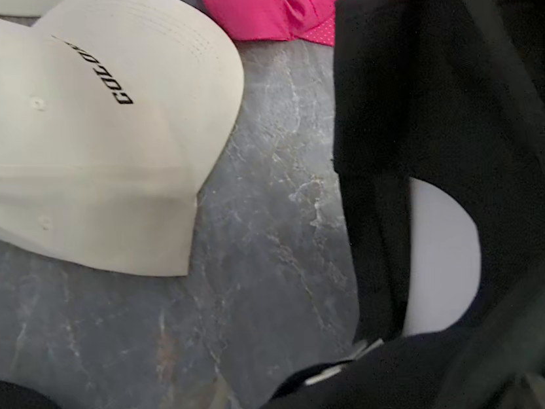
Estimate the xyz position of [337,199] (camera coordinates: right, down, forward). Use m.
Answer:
(0.052, -0.004, 0.336)

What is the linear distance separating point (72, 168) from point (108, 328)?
0.330 ft

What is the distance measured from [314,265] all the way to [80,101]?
174 mm

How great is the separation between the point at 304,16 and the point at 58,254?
0.792ft

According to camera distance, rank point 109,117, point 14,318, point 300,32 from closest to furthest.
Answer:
1. point 109,117
2. point 14,318
3. point 300,32

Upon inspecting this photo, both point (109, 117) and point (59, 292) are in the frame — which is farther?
point (59, 292)

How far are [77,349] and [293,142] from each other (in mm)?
187

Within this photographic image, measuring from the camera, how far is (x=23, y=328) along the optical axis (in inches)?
12.32

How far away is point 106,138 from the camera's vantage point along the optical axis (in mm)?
281

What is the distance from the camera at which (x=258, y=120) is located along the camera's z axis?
358 mm

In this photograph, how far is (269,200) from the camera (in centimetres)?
33.5

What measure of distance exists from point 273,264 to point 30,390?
146 mm

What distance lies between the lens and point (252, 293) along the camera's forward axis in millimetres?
314

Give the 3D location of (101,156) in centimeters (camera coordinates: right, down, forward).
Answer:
(-9.4, -2.8, 27.5)

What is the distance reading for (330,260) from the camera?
1.051 feet

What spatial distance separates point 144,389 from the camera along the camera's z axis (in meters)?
0.299

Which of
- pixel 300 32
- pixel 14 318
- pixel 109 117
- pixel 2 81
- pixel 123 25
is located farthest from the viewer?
pixel 300 32

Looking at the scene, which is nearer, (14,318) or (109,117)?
(109,117)

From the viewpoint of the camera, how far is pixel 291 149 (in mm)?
349

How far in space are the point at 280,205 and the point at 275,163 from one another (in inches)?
1.30

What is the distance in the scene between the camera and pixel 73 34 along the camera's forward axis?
1.142 ft

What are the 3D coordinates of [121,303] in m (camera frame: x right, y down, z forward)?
(-0.091, 0.057, 0.315)
